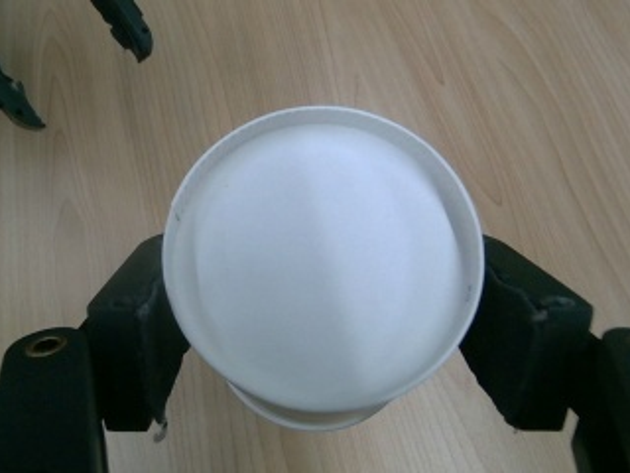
I'm wondering whether the white paper cup is less wide than 4 inches. yes
what depth is the white paper cup at
Report lengths in inches. 3 inches
